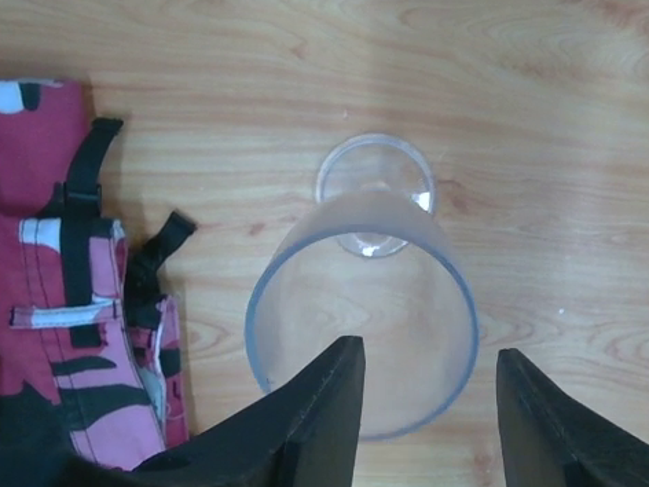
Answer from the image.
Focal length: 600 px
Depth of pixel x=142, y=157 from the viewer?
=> 0.347 m
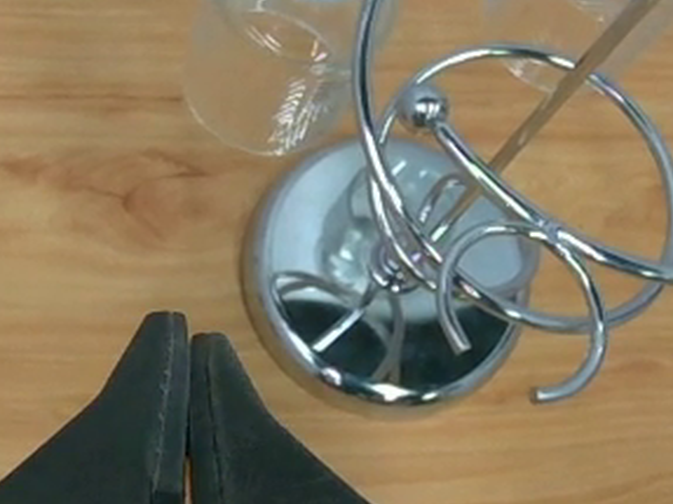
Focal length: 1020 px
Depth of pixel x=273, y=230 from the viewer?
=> 0.505 m
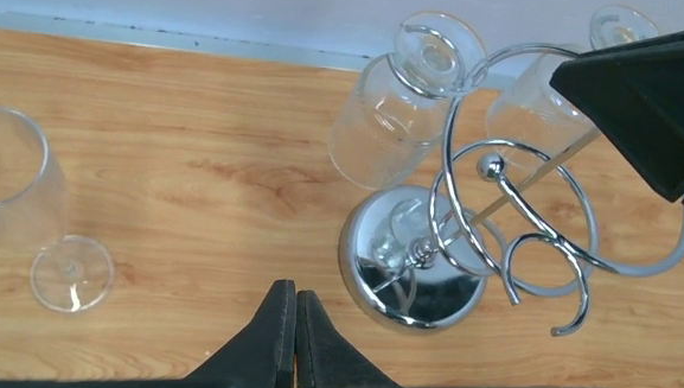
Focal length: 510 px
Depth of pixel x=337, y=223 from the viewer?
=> 0.498 m
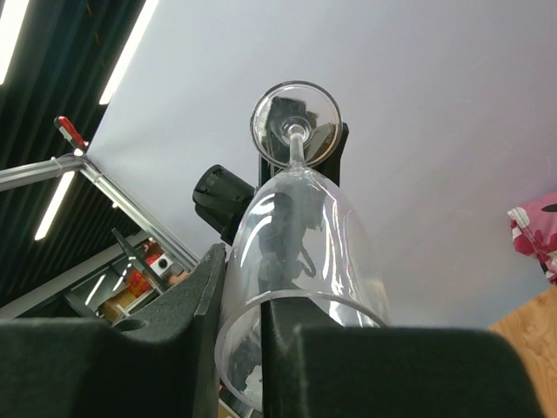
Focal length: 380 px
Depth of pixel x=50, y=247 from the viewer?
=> 3.760 m
